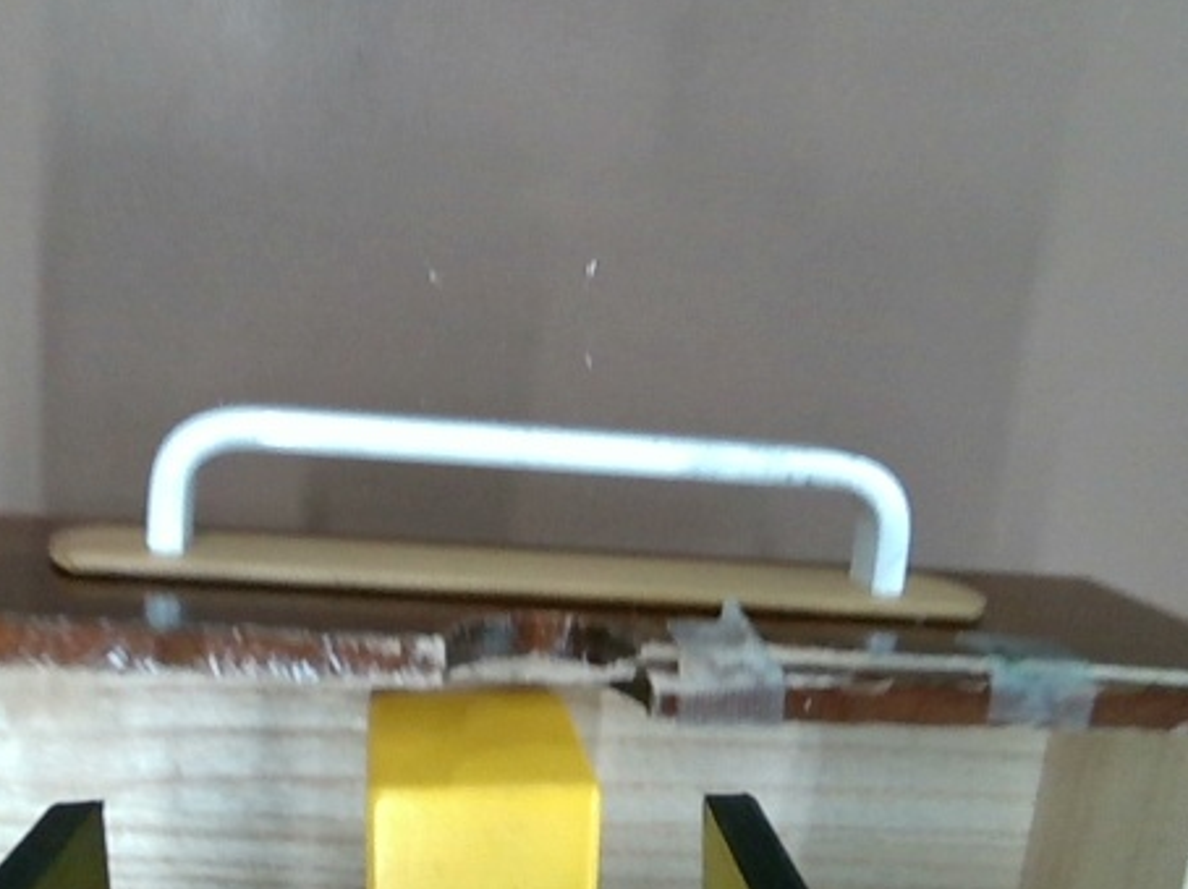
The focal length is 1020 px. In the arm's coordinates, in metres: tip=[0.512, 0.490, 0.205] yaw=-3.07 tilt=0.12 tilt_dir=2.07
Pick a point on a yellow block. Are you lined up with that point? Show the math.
Yellow block: at (480, 777)
Spot straight below the gripper: (406, 488)
Offset right in the image ≈ 0.015 m
Offset up in the image ≈ -0.019 m
Image right, in the arm's axes = (cos(yaw), sin(yaw)) = (cos(-3.07), sin(-3.07)) = (-0.997, -0.072)
Image up, in the arm's axes = (-sin(yaw), cos(yaw)) = (0.072, -0.997)
Move = offset right · image right + offset up · image up = 0.015 · (-0.997, -0.072) + (-0.019) · (0.072, -0.997) = (-0.016, 0.018) m
Goal = tip + move = (0.512, 0.490) + (-0.016, 0.018) = (0.496, 0.508) m
Length of the move = √((-0.016)² + 0.018²) = 0.024 m
Lined up (within 0.02 m)? 0.024 ≥ 0.02, so no
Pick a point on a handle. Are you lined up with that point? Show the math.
Handle: at (242, 430)
Spot straight below the gripper: (406, 488)
Offset right in the image ≈ -0.032 m
Offset up in the image ≈ 0.052 m
Image right, in the arm's axes = (cos(yaw), sin(yaw)) = (cos(-3.07), sin(-3.07)) = (-0.997, -0.072)
Image up, in the arm's axes = (-sin(yaw), cos(yaw)) = (0.072, -0.997)
Move = offset right · image right + offset up · image up = -0.032 · (-0.997, -0.072) + 0.052 · (0.072, -0.997) = (0.036, -0.050) m
Goal = tip + move = (0.512, 0.490) + (0.036, -0.050) = (0.548, 0.440) m
Length of the move = √(0.036² + (-0.050)²) = 0.062 m
Lined up (within 0.02 m)? 0.062 ≥ 0.02, so no
